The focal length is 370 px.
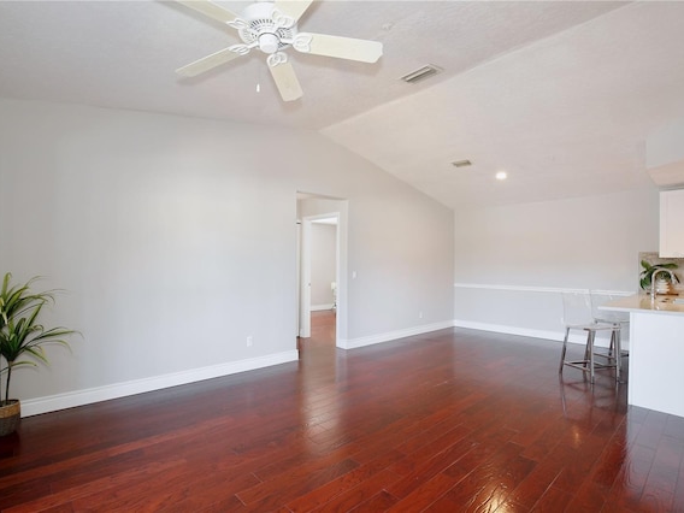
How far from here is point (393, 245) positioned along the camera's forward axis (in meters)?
6.37

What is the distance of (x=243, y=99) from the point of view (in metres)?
3.65

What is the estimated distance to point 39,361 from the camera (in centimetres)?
322

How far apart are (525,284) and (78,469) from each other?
268 inches

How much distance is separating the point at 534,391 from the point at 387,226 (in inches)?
129

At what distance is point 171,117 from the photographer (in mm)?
3930

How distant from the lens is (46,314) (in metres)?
3.25

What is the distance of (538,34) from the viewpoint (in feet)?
9.69

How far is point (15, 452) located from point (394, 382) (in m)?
3.38

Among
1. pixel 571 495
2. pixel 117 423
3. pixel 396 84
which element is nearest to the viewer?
pixel 571 495

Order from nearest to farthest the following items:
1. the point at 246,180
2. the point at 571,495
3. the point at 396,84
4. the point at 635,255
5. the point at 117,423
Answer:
the point at 571,495 < the point at 117,423 < the point at 396,84 < the point at 246,180 < the point at 635,255

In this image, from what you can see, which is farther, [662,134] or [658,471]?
[662,134]

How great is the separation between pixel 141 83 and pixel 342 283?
366 cm

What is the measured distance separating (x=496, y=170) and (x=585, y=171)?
3.83ft

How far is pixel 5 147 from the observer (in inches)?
120

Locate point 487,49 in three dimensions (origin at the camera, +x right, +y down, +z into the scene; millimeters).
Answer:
(1215, -1734, 3130)

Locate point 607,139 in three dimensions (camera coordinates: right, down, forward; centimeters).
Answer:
(314, -139, 446)

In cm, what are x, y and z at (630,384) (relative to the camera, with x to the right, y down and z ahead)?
(283, 126, 371)

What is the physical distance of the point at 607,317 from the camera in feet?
17.3

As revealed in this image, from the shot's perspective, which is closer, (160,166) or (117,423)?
(117,423)

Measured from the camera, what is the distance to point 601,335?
19.5ft

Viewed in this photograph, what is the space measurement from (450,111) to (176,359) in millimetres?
4180

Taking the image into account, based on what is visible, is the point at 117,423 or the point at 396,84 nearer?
the point at 117,423
